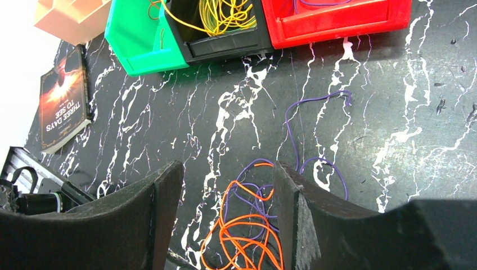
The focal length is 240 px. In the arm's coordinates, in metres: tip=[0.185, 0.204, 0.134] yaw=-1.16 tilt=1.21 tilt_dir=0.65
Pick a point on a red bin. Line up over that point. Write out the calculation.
Red bin: pixel (304, 23)
Spot straight below the gripper: (292, 181)
Error right in the picture ~ 0.037 m
Error up in the picture ~ 0.143 m
Picture right, in the arm's axes = (cos(yaw), sin(yaw)) = (cos(-1.16), sin(-1.16)) = (0.399, -0.917)
Picture up, in the arm's axes = (-sin(yaw), cos(yaw)) = (0.917, 0.399)
Move = error right * picture right + error up * picture up = 0.037 * (0.399, -0.917) + 0.143 * (0.917, 0.399) = (0.146, 0.023) m
Target = tip + move = (0.185, 0.204) + (0.146, 0.023) = (0.331, 0.227) m
Length of the move = sqrt(0.146**2 + 0.023**2) = 0.148 m
Already lined up (within 0.02 m)? 0.148 >= 0.02, so no
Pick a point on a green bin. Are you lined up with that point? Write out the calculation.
Green bin: pixel (133, 33)
Spot straight below the gripper: (292, 181)
Error right in the picture ~ -0.218 m
Error up in the picture ~ 0.233 m
Picture right, in the arm's axes = (cos(yaw), sin(yaw)) = (cos(-1.16), sin(-1.16)) = (0.399, -0.917)
Picture up, in the arm's axes = (-sin(yaw), cos(yaw)) = (0.917, 0.399)
Move = error right * picture right + error up * picture up = -0.218 * (0.399, -0.917) + 0.233 * (0.917, 0.399) = (0.127, 0.293) m
Target = tip + move = (0.185, 0.204) + (0.127, 0.293) = (0.312, 0.497) m
Length of the move = sqrt(0.127**2 + 0.293**2) = 0.319 m
Lined up (within 0.02 m)? 0.319 >= 0.02, so no
